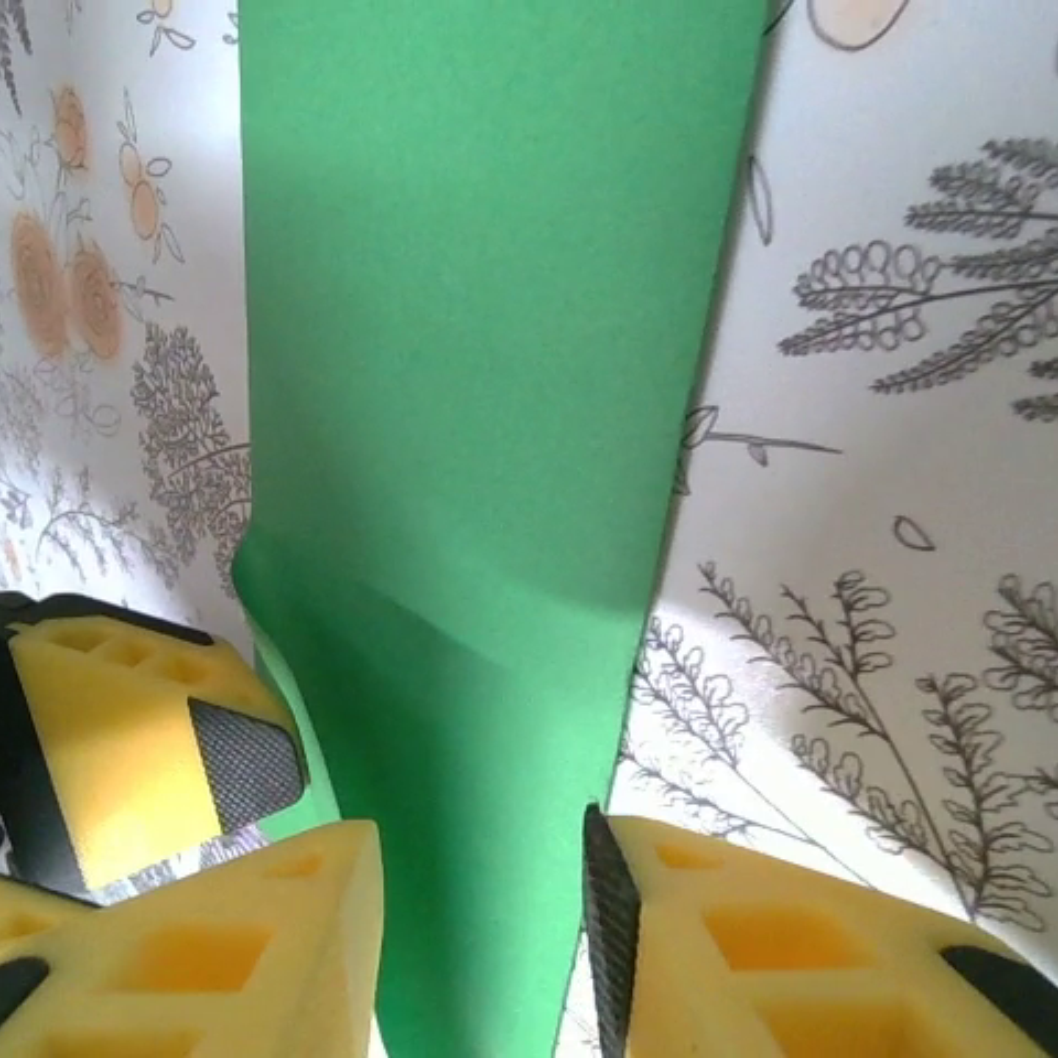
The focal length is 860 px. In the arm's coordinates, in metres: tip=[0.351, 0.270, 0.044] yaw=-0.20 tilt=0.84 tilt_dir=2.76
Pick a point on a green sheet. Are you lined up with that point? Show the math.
Green sheet: at (488, 186)
Spot straight below the gripper: (659, 747)
Error right in the picture ≈ -0.029 m
Error up in the picture ≈ 0.071 m
Picture right, in the arm's axes = (cos(yaw), sin(yaw)) = (cos(-0.20), sin(-0.20)) = (0.980, -0.199)
Picture up, in the arm's axes = (-sin(yaw), cos(yaw)) = (0.199, 0.980)
Move = error right * picture right + error up * picture up = -0.029 * (0.980, -0.199) + 0.071 * (0.199, 0.980) = (-0.014, 0.075) m
Target = tip + move = (0.351, 0.270) + (-0.014, 0.075) = (0.337, 0.345) m
Length of the move = sqrt((-0.014)^2 + 0.075^2) = 0.076 m
Lined up (within 0.02 m)? 0.076 >= 0.02, so no
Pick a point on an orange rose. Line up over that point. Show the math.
Orange rose: at (38, 276)
Spot straight below the gripper: (659, 747)
Error right in the picture ≈ -0.209 m
Error up in the picture ≈ 0.060 m
Picture right, in the arm's axes = (cos(yaw), sin(yaw)) = (cos(-0.20), sin(-0.20)) = (0.980, -0.199)
Picture up, in the arm's axes = (-sin(yaw), cos(yaw)) = (0.199, 0.980)
Move = error right * picture right + error up * picture up = -0.209 * (0.980, -0.199) + 0.060 * (0.199, 0.980) = (-0.193, 0.100) m
Target = tip + move = (0.351, 0.270) + (-0.193, 0.100) = (0.158, 0.370) m
Length of the move = sqrt((-0.193)^2 + 0.100^2) = 0.217 m
Already lined up (within 0.02 m)? 0.217 >= 0.02, so no
